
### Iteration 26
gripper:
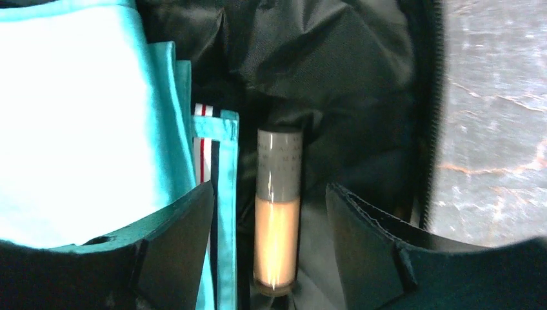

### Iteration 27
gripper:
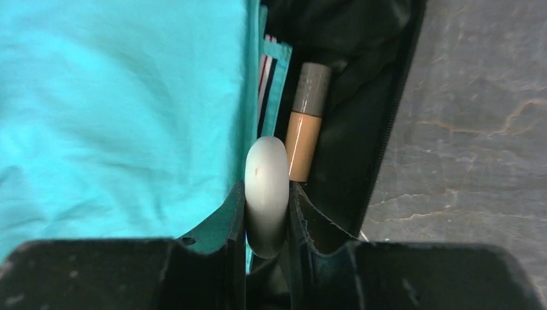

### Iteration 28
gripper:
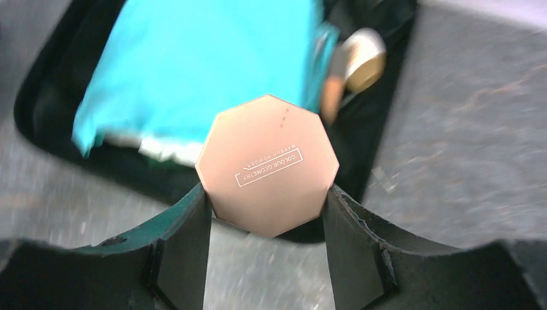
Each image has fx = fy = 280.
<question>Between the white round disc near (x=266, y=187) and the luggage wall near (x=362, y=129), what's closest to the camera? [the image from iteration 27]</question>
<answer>the white round disc</answer>
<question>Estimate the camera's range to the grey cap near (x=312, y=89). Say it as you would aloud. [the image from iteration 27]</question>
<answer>twenty-five centimetres</answer>

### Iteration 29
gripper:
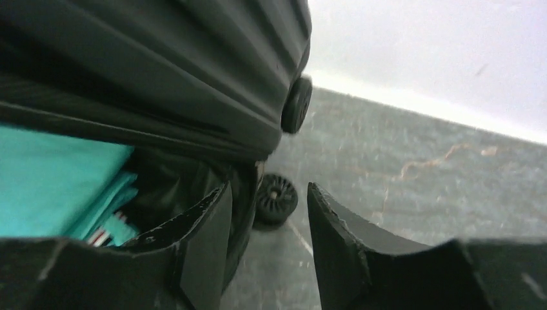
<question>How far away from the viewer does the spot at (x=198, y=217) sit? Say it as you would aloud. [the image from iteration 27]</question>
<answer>twenty-one centimetres</answer>

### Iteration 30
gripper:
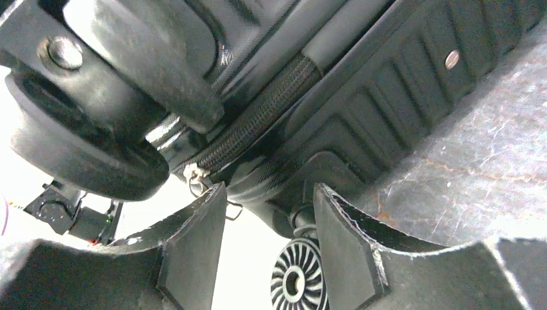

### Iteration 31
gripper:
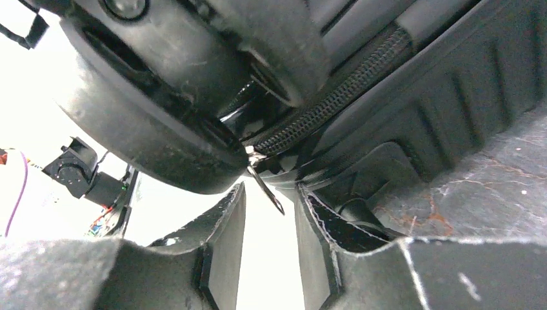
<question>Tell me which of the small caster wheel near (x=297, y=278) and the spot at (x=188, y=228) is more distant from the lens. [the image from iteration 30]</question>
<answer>the small caster wheel near (x=297, y=278)</answer>
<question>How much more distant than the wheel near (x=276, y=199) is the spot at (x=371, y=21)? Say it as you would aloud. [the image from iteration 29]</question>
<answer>fifteen centimetres</answer>
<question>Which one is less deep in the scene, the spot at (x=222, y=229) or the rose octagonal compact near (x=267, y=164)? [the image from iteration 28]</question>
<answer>the rose octagonal compact near (x=267, y=164)</answer>
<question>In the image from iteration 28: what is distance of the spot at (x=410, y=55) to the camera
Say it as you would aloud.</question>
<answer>forty-four centimetres</answer>
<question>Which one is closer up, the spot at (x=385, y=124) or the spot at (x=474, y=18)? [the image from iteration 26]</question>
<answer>the spot at (x=385, y=124)</answer>
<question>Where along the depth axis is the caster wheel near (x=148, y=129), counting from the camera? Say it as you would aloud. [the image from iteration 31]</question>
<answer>five centimetres</answer>
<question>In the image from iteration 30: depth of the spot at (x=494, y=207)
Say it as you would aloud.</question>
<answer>fifteen centimetres</answer>
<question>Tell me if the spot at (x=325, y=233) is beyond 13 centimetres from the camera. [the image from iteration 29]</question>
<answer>no</answer>
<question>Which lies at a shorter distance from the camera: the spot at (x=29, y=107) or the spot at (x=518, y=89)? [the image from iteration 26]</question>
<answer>the spot at (x=29, y=107)</answer>
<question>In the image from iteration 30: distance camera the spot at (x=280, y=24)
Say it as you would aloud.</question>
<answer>twelve centimetres</answer>
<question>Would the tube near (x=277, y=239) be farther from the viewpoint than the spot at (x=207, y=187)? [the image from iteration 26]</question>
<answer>yes</answer>
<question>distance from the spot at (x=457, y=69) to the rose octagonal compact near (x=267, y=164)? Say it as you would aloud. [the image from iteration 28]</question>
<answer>forty-four centimetres</answer>
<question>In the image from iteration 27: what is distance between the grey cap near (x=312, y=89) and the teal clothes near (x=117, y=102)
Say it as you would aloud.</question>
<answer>seventeen centimetres</answer>
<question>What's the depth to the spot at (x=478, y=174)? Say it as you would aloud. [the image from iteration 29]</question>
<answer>thirty-nine centimetres</answer>
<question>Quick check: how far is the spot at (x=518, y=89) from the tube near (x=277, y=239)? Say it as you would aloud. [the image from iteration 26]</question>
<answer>twenty-one centimetres</answer>
